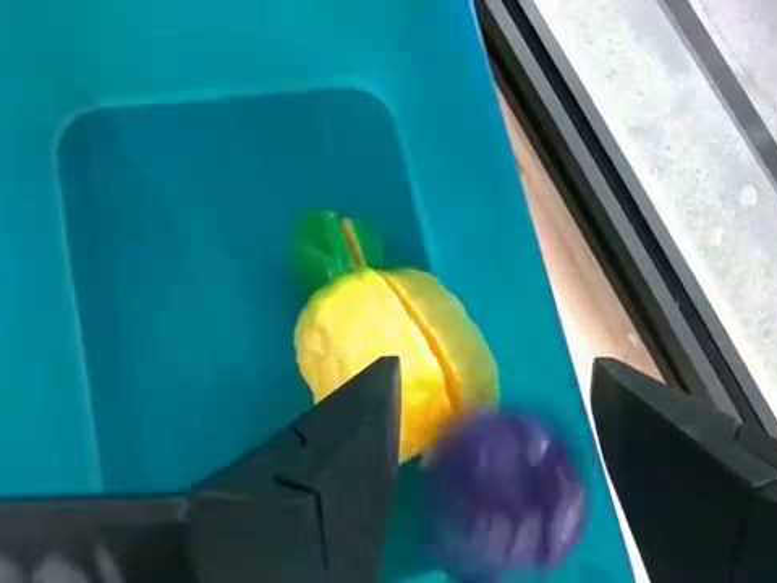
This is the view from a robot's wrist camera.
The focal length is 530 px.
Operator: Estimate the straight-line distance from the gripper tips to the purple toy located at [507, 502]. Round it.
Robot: 1 in
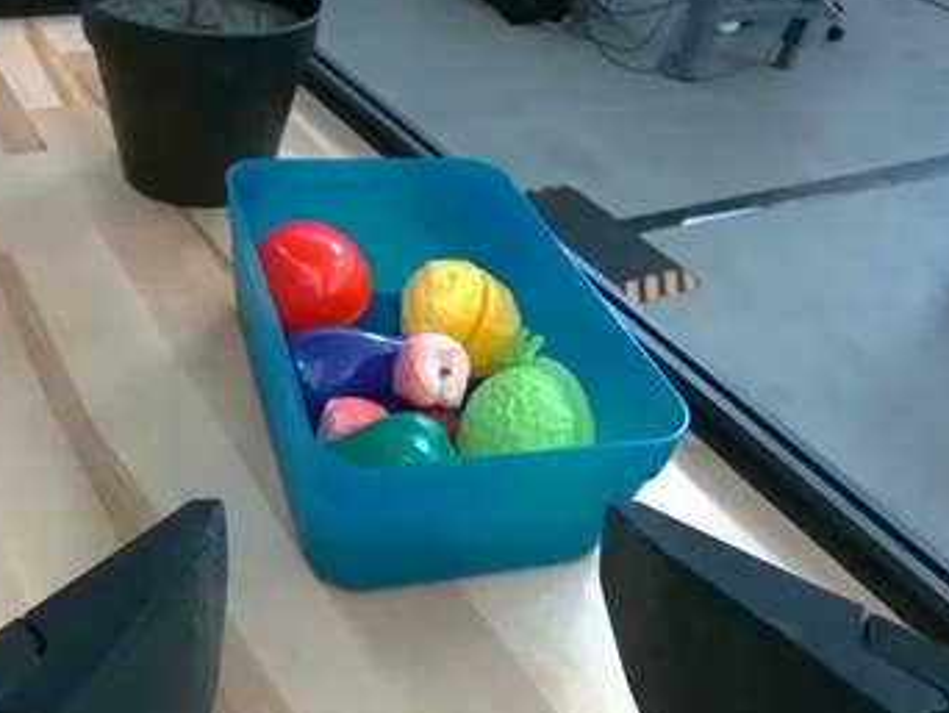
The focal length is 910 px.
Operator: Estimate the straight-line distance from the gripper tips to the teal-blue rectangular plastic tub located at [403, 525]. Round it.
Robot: 7 in
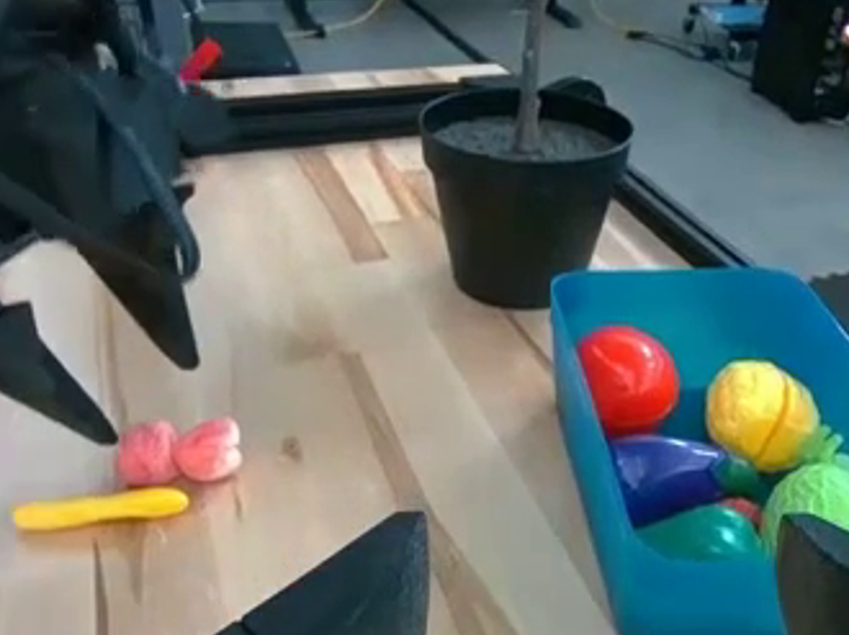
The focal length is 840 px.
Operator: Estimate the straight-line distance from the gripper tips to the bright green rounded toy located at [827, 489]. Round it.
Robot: 9 in
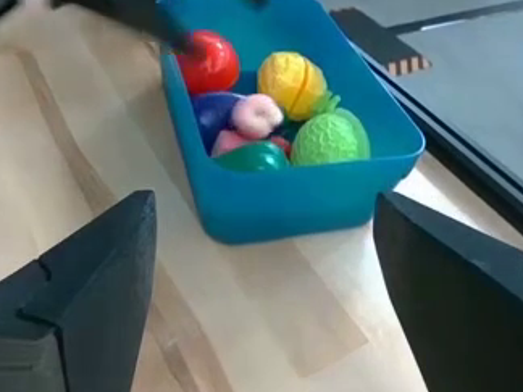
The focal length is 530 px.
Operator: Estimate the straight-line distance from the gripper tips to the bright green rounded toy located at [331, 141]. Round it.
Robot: 8 in
